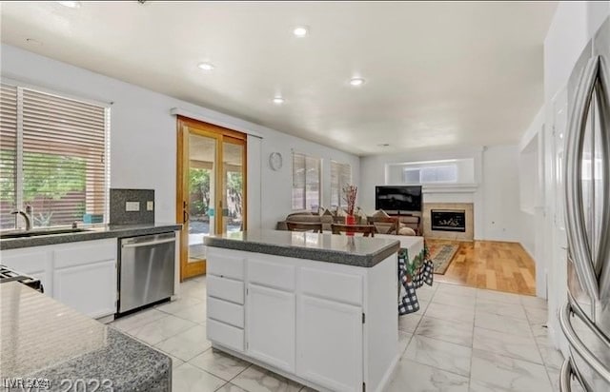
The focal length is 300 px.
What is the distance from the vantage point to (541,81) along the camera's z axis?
11.2 feet

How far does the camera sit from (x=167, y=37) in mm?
2480

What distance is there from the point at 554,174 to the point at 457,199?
627cm

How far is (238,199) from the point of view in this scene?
505 centimetres

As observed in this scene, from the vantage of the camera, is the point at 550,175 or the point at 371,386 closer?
the point at 371,386

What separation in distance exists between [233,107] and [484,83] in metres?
3.23

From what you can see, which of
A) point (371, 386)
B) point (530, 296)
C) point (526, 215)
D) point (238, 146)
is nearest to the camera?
point (371, 386)

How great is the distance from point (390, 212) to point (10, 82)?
8.23 m

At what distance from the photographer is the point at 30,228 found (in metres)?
2.69

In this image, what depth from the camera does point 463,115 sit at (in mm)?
4781

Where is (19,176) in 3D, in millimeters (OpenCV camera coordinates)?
(-2554, -175, 2721)

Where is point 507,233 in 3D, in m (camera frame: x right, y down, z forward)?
(5.09, 0.95, 7.65)

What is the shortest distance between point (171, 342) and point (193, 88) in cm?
275

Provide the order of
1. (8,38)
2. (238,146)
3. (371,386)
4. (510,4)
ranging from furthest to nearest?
1. (238,146)
2. (8,38)
3. (510,4)
4. (371,386)

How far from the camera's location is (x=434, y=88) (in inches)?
142

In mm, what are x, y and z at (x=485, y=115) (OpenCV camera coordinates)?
(2849, -1270, 4797)

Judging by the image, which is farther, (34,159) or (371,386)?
(34,159)

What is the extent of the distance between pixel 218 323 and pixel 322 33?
235cm

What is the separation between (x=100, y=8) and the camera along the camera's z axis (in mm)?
2090

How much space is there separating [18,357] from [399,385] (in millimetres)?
1961

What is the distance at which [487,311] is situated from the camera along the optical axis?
312cm

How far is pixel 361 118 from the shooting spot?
4.98 metres

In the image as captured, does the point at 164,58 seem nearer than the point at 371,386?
No
